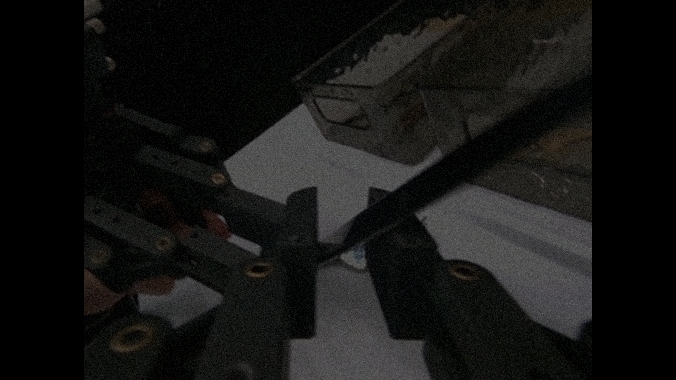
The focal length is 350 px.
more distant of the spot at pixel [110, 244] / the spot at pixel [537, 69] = spot at pixel [537, 69]
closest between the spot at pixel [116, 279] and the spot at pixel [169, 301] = spot at pixel [116, 279]
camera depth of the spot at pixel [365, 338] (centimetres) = 19
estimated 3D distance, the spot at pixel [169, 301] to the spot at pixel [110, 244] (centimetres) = 20
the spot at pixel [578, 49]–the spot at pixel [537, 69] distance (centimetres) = 5
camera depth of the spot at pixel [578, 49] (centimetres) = 30
